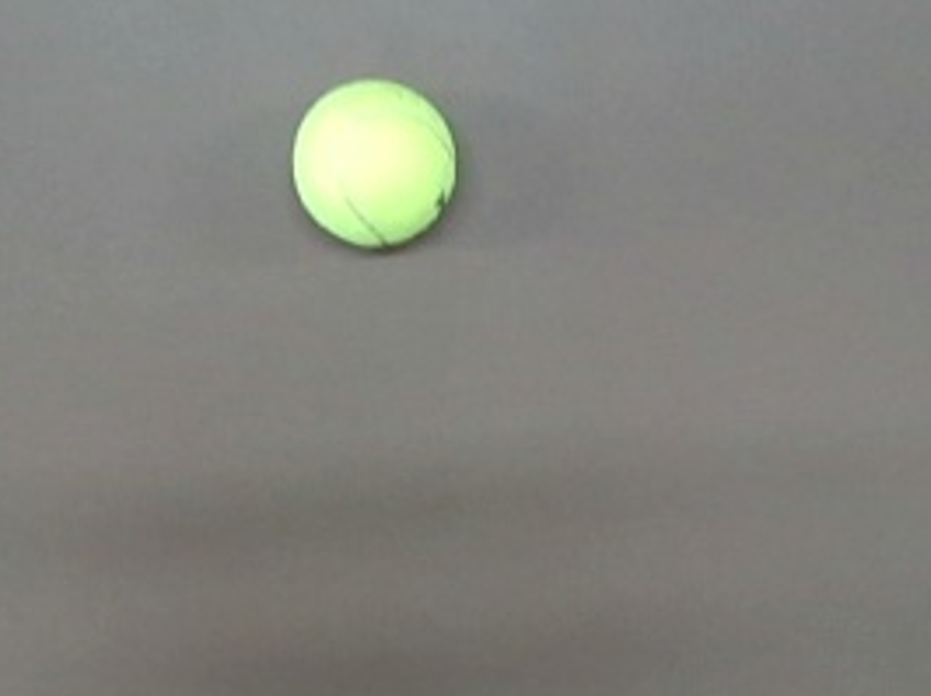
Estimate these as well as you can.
Prompt: In the real world, how wide is the ball at (x=372, y=169)?
Response: About 6.6 cm across.

